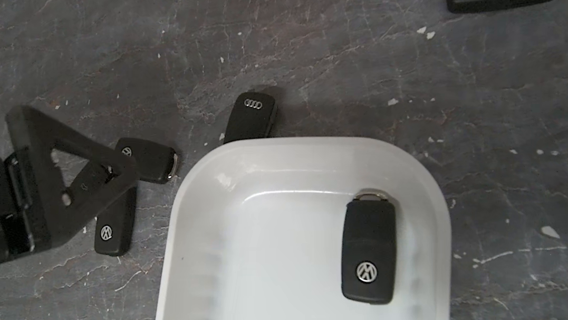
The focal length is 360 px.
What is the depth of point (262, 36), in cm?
31.2
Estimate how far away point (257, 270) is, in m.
0.275
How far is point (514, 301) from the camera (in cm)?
21.4
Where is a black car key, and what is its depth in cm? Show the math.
Location: (368, 230)
Edges: (342, 246), (396, 249)
Size in the image = sqrt((396 - 342)^2 + (249 - 246)^2) = 54 px
True size: about 3.3 cm
Depth = focal length * true size / size in the image = 360 * 3.3 / 54 = 22.0 cm
